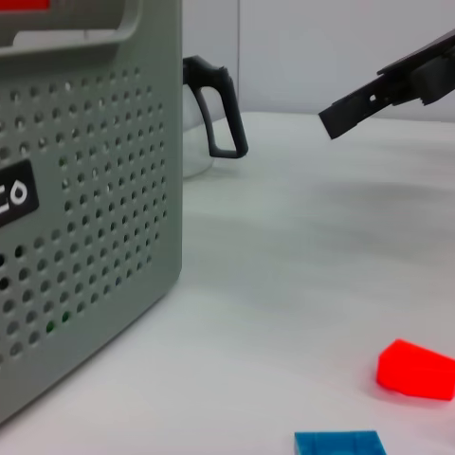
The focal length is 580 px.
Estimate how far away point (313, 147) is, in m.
0.705
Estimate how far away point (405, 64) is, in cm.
32.1
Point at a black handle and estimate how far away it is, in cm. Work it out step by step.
Location: (200, 75)
Endpoints: (198, 56), (236, 157)
Apparent size = √((236 - 198)² + (157 - 56)²) = 108 px
Real size ≈ 10.8 cm
Depth = focal length × real size / apparent size = 580 × 10.8 / 108 = 58.0 cm
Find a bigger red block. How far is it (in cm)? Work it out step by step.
Location: (412, 370)
Endpoints: (412, 395), (427, 349)
Apparent size = √((427 - 412)² + (395 - 349)²) = 48 px
Real size ≈ 2.3 cm
Depth = focal length × real size / apparent size = 580 × 2.3 / 48 = 27.8 cm
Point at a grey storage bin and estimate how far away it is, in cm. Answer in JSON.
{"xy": [23, 168], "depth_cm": 23.0}
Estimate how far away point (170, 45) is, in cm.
30.6
